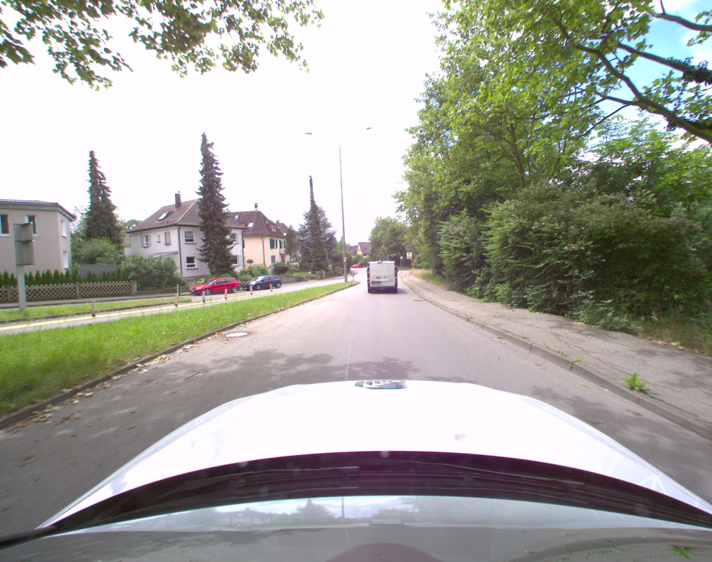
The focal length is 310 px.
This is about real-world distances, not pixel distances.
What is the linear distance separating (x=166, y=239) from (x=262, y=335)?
113 ft

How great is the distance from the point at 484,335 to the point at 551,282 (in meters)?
3.12

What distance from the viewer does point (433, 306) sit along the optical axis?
11865mm

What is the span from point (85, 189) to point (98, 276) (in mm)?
16015

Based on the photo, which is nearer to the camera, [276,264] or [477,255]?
[477,255]

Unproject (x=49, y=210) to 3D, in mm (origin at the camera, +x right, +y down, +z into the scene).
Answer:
(-25012, -5771, 27025)

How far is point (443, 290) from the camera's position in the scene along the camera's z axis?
17.8 meters

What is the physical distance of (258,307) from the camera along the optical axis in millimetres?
10445

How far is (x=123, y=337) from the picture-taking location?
6345 millimetres

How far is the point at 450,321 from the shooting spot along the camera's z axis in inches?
330

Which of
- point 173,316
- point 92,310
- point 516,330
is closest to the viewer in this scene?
point 516,330

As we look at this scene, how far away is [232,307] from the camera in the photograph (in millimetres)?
11010

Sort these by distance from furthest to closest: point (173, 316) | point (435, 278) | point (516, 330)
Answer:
1. point (435, 278)
2. point (173, 316)
3. point (516, 330)

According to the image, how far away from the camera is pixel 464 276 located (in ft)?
58.0

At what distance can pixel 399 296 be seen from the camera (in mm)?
16882

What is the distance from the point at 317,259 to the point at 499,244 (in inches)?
1757

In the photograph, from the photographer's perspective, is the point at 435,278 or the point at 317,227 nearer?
the point at 435,278

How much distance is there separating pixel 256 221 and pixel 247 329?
1974 inches

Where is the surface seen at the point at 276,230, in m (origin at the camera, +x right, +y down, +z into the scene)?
(-14.50, -9.36, 58.51)

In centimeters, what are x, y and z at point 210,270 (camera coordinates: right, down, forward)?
(-1548, -119, 3465)

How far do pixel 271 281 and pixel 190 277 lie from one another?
31.5 feet

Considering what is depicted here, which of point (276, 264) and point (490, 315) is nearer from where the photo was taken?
point (490, 315)

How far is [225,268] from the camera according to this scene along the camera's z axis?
116ft
